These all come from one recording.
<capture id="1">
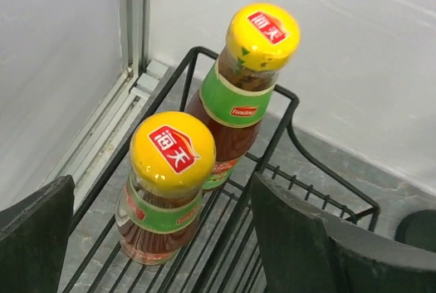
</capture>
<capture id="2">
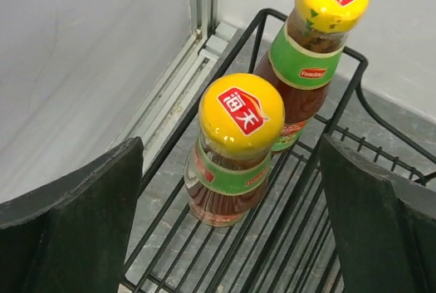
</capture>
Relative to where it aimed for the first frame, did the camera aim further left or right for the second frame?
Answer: left
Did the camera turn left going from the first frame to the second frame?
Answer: yes
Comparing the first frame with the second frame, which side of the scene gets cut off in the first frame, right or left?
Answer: left
